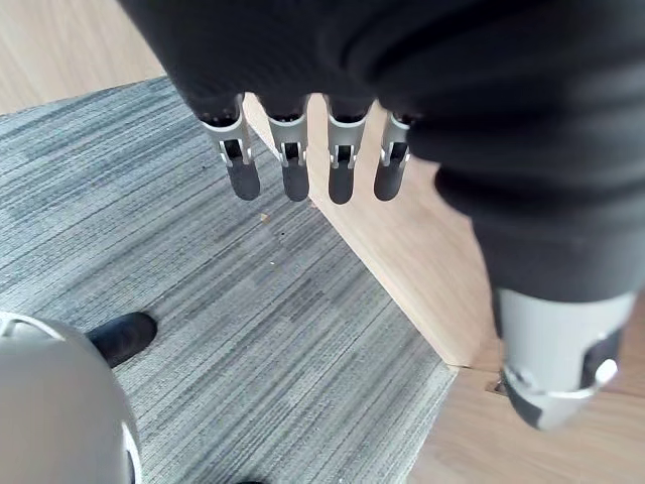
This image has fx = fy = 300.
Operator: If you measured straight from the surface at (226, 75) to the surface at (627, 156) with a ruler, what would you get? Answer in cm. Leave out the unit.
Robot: 7.2
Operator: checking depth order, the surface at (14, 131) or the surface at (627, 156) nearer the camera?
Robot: surface at (627, 156)
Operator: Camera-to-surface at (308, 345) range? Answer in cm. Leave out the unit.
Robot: 61.1
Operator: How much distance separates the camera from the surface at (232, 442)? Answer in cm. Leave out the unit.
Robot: 53.1
